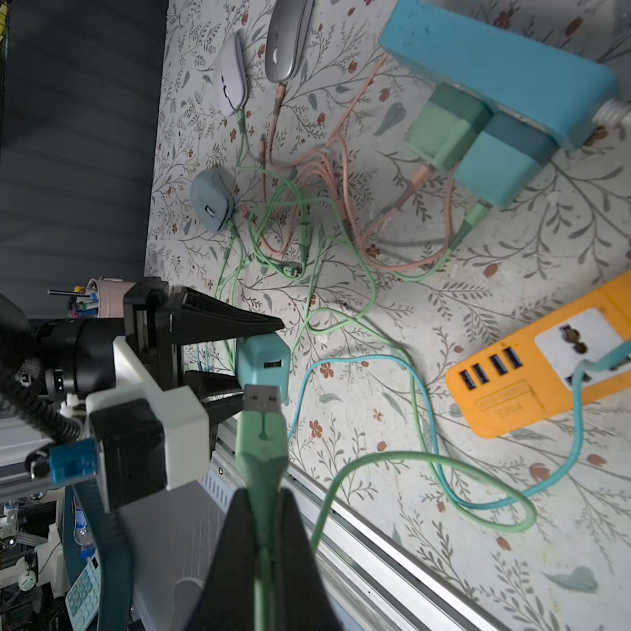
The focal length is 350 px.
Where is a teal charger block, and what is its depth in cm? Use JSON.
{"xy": [261, 362], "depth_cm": 22.1}
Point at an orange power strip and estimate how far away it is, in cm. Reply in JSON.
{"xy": [510, 386], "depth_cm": 22.5}
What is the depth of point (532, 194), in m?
0.24
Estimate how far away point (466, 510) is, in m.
0.27
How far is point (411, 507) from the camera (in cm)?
30.4
